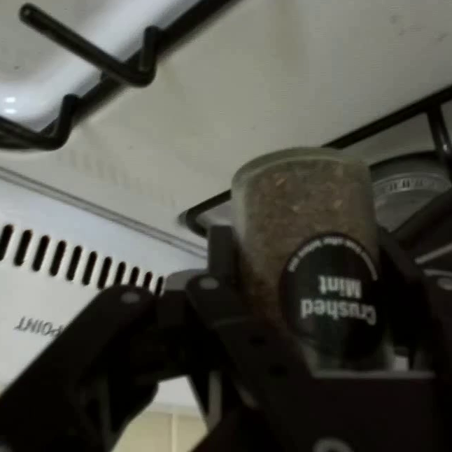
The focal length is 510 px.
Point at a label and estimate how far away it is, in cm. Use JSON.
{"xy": [329, 288], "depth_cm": 13.3}
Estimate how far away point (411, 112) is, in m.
0.23
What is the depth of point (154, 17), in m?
0.20
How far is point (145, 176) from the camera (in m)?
0.28
